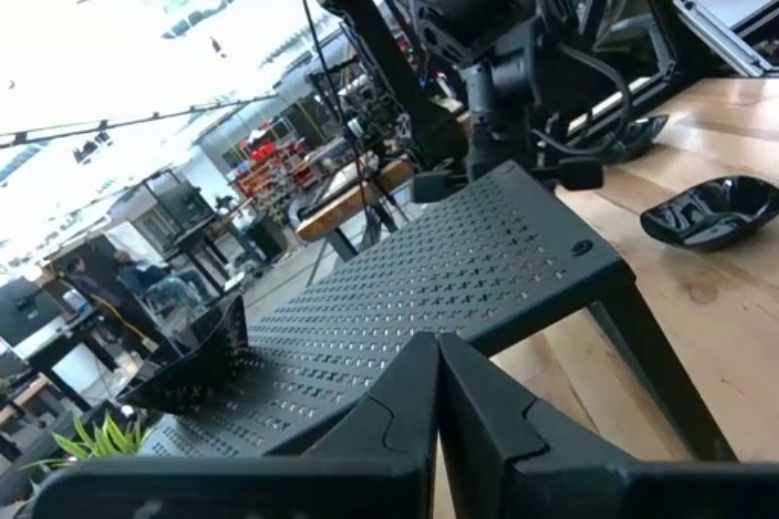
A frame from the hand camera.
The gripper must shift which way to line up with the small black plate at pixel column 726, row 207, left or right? right
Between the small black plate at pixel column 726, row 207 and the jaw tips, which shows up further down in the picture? The jaw tips.
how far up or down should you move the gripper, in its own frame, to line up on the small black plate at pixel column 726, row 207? Down 24 millimeters.
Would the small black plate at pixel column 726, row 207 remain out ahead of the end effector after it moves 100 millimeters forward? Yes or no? Yes.
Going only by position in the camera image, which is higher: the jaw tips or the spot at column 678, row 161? The spot at column 678, row 161.
